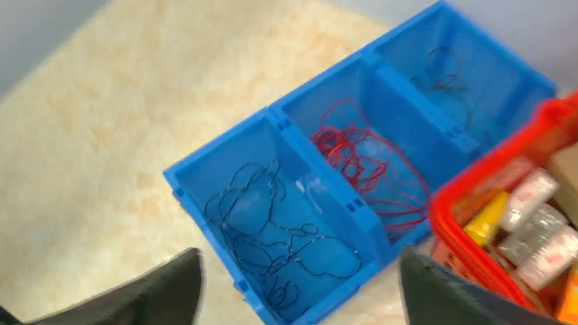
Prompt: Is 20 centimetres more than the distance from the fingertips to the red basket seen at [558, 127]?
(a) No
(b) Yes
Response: a

